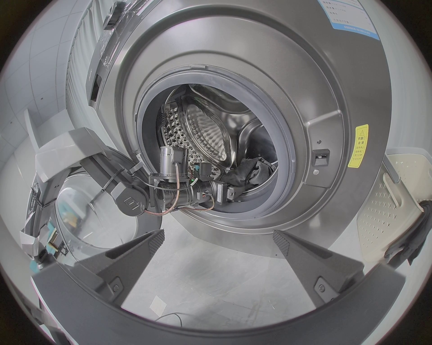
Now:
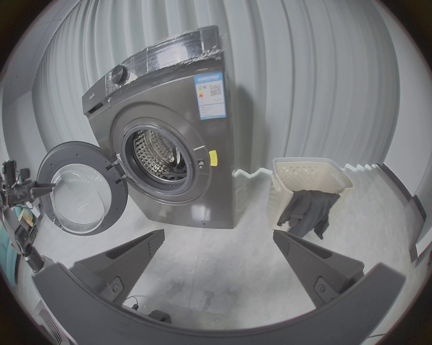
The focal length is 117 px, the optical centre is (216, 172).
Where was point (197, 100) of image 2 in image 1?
out of view
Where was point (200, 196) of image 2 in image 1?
[287, 228]
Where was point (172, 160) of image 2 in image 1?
[223, 157]
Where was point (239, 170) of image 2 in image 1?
hidden
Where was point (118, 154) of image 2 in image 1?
[138, 155]
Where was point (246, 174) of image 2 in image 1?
hidden
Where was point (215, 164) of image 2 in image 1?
[357, 164]
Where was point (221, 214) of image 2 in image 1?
hidden
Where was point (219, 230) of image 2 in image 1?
hidden
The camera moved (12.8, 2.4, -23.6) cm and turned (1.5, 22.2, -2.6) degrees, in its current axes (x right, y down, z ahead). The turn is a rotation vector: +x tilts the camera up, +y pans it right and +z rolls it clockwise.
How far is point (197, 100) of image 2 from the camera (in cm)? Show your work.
Match in image 1: out of view, so can't triangulate
Estimated depth ≈ 26.8 cm
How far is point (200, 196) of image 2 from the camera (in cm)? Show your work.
Match in image 1: (287, 228)
Lens distortion: too large to triangulate
Estimated depth ≈ 48.7 cm
